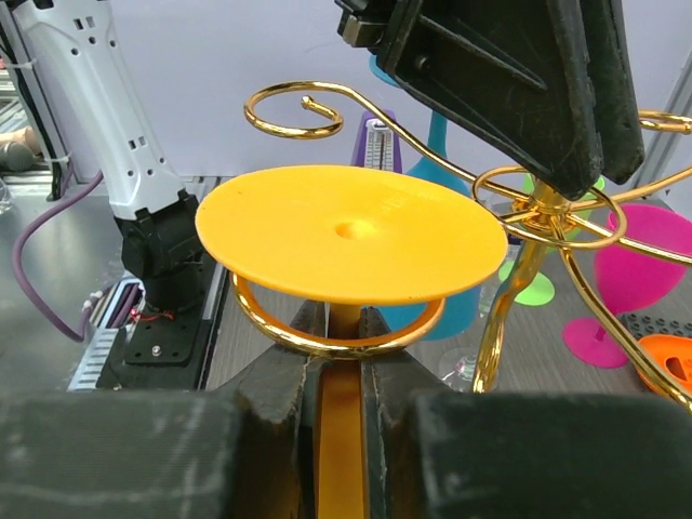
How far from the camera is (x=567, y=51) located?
5.46 inches

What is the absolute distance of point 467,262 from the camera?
0.099m

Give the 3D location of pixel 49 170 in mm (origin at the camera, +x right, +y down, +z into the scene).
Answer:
(-536, -161, 846)

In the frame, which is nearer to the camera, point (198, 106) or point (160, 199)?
point (160, 199)

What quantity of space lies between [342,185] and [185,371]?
42.4 cm

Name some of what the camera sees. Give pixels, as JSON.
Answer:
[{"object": "pink glass", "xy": [638, 260]}]

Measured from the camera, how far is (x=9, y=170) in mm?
831

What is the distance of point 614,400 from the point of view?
0.034 metres

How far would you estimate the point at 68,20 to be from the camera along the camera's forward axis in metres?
0.381

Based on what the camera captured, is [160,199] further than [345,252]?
Yes

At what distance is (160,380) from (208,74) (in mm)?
472

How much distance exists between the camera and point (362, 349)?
0.097 m

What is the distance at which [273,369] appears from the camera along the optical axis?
0.090 meters

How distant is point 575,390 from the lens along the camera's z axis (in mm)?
492

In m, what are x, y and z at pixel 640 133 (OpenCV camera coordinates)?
(0.099, -0.043, 0.155)

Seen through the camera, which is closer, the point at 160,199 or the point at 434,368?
the point at 160,199

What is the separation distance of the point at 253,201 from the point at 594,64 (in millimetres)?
120

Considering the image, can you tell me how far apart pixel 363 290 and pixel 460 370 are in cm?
45.1
